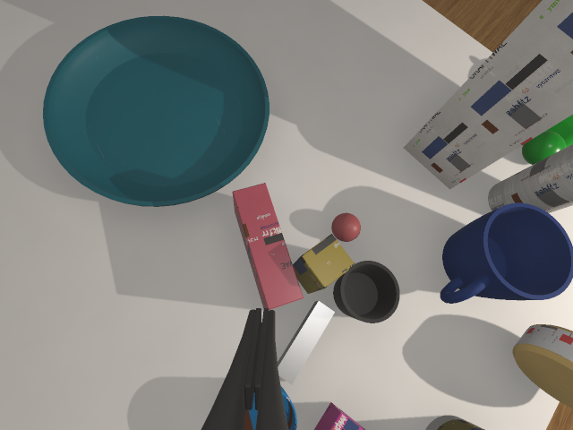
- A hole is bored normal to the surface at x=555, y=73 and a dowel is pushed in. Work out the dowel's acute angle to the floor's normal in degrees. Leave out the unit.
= 90
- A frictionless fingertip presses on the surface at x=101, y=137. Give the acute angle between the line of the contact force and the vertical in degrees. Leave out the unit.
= 0
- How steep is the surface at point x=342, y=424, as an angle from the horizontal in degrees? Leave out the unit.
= 0
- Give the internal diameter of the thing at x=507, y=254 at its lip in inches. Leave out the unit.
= 3.2
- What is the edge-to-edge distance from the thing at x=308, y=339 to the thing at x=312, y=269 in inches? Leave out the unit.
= 0.4
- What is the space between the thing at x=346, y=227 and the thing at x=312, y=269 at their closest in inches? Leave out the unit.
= 0.9
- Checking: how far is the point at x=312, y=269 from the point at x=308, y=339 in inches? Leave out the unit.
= 3.4
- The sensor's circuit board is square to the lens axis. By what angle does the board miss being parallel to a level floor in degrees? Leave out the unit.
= 18
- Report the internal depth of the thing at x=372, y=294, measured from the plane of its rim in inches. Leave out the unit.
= 1.5
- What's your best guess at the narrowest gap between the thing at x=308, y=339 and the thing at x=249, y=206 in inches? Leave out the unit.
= 0.8
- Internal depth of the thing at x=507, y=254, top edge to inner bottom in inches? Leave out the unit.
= 2.9
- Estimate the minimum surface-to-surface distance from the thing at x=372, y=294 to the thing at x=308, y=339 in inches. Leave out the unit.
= 0.3
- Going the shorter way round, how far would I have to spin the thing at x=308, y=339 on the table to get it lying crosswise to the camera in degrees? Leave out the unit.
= 56
